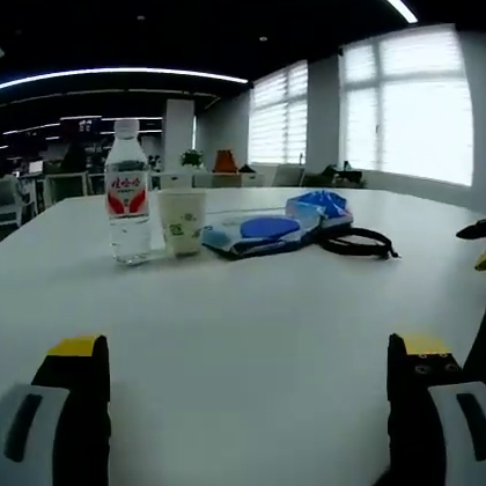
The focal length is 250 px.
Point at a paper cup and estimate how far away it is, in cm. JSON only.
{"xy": [182, 207], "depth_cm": 29.4}
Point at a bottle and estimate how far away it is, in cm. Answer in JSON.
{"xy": [125, 170], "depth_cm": 24.6}
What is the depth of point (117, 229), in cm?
26.2
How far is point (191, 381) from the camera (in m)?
0.123
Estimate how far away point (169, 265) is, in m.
0.290
